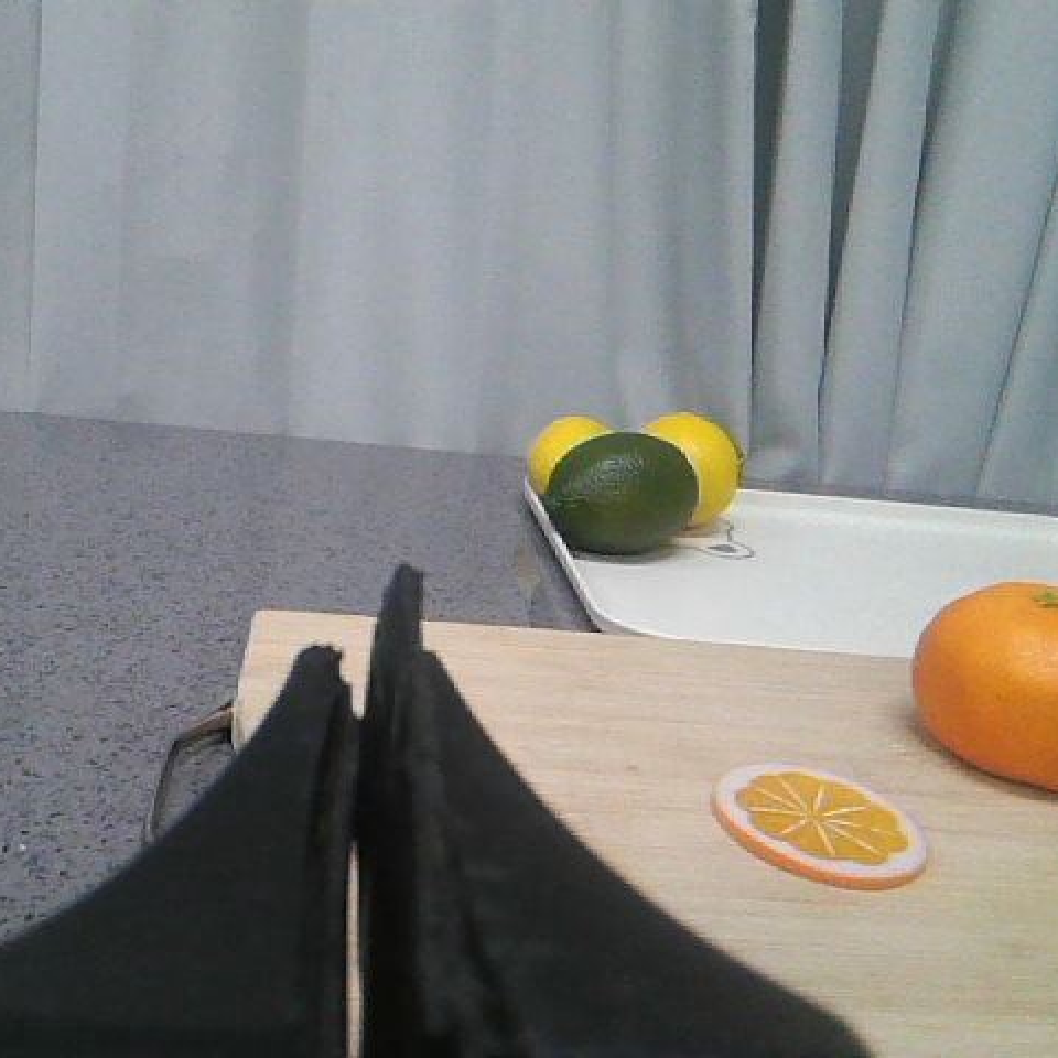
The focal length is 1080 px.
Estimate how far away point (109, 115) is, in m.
0.718
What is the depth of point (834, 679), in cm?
41.8
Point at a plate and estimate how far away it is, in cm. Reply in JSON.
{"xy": [796, 571], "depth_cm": 58.8}
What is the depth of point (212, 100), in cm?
72.0
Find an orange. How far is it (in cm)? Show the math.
Pixel: (997, 666)
Edge pixels: (997, 585), (997, 774)
Span in pixels = 774 - 585 = 189 px
Real span ≈ 6.3 cm
Depth = focal length × real span / span in pixels = 1080 × 6.3 / 189 = 36.0 cm
